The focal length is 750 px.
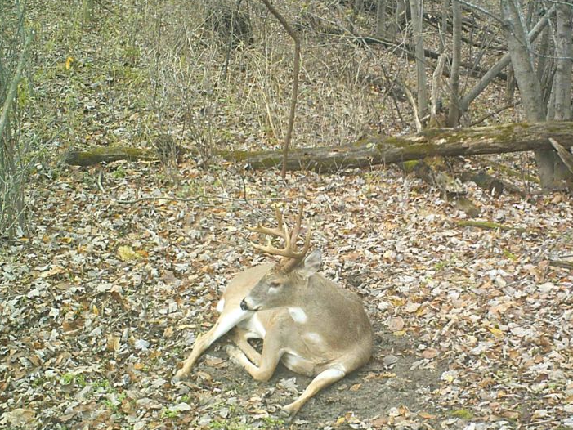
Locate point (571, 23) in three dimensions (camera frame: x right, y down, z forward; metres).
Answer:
(4.45, -2.99, 11.63)

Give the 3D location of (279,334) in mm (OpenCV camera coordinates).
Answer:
(-62, 1150, 7227)

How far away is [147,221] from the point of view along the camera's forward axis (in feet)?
31.9

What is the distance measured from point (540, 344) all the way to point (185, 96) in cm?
676

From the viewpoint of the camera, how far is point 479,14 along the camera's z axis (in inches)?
719

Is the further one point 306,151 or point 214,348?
point 306,151

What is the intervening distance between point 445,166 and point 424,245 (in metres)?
2.15

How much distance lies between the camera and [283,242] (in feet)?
31.4

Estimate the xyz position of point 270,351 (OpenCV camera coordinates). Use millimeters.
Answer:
(-147, 1291, 7144)

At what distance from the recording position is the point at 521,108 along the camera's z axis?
1575cm

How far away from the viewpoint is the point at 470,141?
432 inches

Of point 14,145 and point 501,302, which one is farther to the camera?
point 14,145

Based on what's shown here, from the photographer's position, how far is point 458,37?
492 inches

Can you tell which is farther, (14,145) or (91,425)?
(14,145)

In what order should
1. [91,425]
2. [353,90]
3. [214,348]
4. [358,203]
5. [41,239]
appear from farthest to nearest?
[353,90], [358,203], [41,239], [214,348], [91,425]

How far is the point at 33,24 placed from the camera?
14.0m

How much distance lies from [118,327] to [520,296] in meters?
4.14

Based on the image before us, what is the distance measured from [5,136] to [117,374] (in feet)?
11.0

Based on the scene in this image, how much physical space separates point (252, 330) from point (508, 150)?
17.3ft

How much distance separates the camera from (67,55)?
46.9 feet

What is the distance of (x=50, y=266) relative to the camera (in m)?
8.35

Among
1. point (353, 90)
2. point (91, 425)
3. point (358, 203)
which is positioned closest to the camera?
point (91, 425)

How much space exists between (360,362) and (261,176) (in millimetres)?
4911
